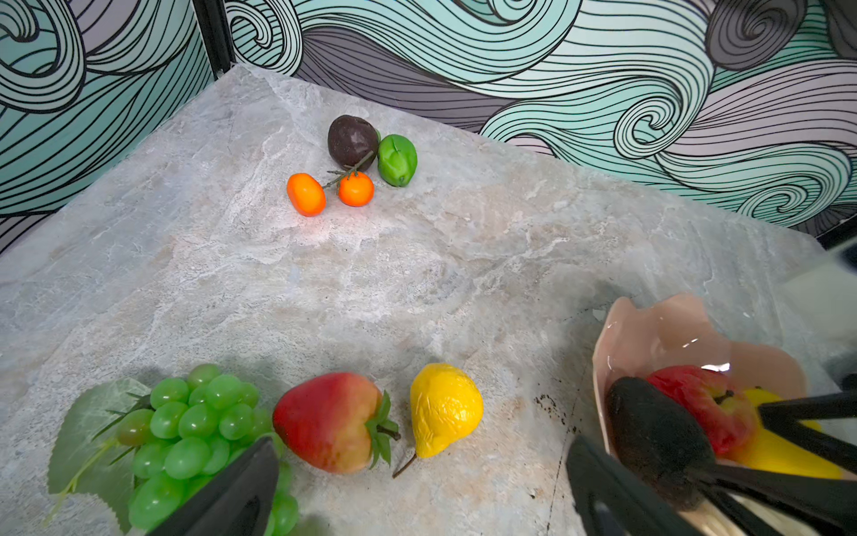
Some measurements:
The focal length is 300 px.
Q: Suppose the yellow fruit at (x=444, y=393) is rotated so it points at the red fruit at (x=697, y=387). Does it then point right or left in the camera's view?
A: right
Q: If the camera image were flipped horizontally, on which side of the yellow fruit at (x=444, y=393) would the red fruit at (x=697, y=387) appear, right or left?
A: left
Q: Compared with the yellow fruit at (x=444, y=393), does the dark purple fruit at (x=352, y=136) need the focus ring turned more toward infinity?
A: yes
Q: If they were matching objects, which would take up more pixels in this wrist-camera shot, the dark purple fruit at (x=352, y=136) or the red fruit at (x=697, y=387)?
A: the red fruit
